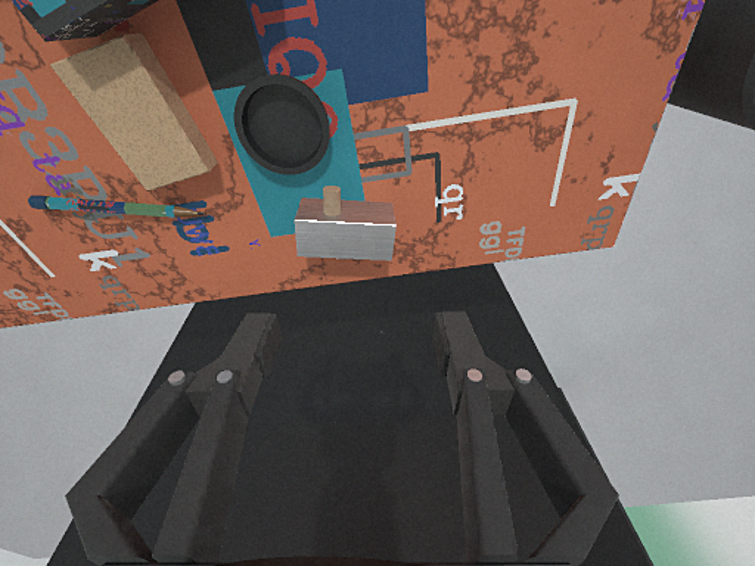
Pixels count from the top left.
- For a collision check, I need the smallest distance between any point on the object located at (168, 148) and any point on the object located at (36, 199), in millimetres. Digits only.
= 15
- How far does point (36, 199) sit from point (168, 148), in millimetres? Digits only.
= 105
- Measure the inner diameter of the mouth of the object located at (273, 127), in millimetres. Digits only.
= 43
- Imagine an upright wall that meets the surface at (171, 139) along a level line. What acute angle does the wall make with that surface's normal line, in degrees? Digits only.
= 0
